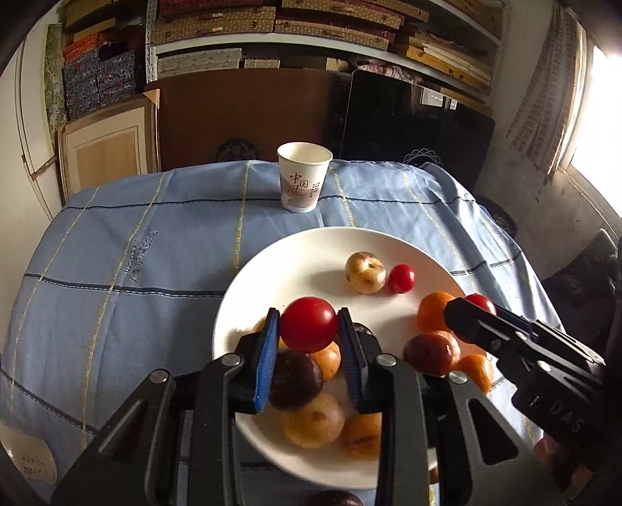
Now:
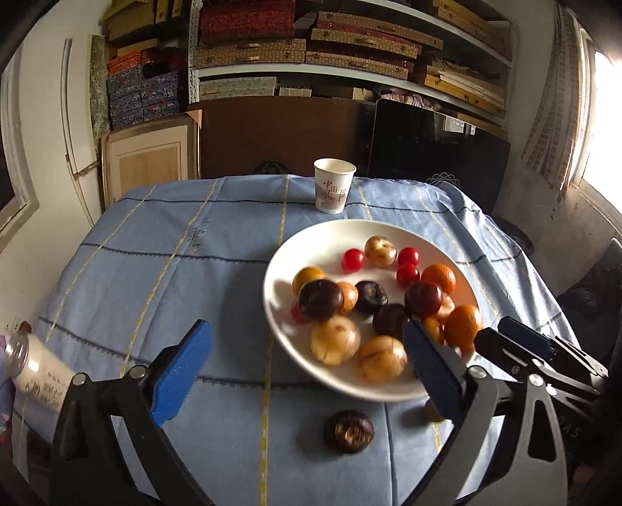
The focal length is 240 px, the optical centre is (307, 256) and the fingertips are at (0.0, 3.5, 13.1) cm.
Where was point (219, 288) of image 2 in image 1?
[164, 335]
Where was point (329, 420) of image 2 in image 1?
[311, 500]
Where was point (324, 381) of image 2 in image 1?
[302, 476]
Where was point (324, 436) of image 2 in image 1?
out of view
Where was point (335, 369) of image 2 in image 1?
[314, 452]
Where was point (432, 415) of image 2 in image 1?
[432, 478]
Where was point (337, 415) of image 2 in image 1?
[320, 497]
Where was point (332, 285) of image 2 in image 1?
[305, 361]
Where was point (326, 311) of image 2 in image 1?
[299, 397]
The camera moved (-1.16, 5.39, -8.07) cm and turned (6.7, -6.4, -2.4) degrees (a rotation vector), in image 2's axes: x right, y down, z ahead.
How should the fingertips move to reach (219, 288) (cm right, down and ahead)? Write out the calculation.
Match in image 1: (164, 335)
Lens distortion: too large to triangulate
Depth ≈ 27.4 cm
Right of the camera ≈ -10.6 cm
Down from the camera ≈ 3.8 cm
From the fingertips = (right, down, depth) − fingertips = (-10.6, 3.8, 27.4) − (0.0, 3.5, 13.1) = (-10.6, 0.3, 14.3) cm
Would the fingertips close on that exact spot? no
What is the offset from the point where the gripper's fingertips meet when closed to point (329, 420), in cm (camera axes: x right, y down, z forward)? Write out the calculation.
Match in image 1: (311, 500)
Lens distortion: too large to triangulate
Depth ≈ 15.8 cm
Right of the camera ≈ 1.7 cm
Down from the camera ≈ 13.0 cm
From the fingertips = (right, down, depth) − fingertips = (1.7, 13.0, 15.8) − (0.0, 3.5, 13.1) = (1.7, 9.5, 2.7) cm
Would the fingertips close on that exact spot? no
